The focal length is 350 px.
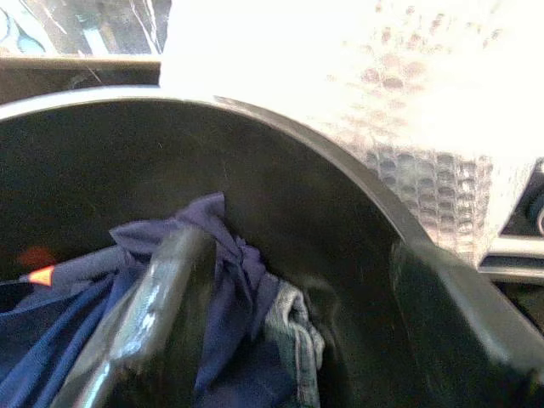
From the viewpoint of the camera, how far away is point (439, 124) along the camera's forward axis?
15.6 cm

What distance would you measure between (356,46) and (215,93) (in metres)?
0.078

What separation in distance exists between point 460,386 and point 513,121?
0.132 metres

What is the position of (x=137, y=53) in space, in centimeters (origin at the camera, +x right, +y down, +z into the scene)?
(-13.9, -15.2, 35.0)

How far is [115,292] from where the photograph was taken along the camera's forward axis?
0.679 feet

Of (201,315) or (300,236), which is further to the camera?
(300,236)

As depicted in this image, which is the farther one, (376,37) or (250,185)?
(250,185)

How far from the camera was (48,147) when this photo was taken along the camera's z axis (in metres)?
0.197

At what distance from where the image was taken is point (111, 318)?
6.4cm

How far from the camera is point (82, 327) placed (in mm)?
195

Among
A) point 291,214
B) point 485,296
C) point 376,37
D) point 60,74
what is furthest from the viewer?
point 60,74

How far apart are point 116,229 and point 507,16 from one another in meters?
0.243

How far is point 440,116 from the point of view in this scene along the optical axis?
0.154 meters

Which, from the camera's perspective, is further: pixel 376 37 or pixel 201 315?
pixel 376 37

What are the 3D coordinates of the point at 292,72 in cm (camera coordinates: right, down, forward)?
(0.8, -5.8, 15.2)

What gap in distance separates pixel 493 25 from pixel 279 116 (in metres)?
0.091

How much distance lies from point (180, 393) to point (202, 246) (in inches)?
1.25

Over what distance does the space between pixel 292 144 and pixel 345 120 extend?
2.7 cm

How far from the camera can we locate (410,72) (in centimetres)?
14.3

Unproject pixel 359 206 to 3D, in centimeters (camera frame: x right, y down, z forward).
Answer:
(3.6, 0.1, 15.0)

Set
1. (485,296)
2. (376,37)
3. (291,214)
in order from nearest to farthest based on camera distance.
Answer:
(485,296) → (376,37) → (291,214)

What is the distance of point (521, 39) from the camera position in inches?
5.11

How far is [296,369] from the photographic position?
250 millimetres
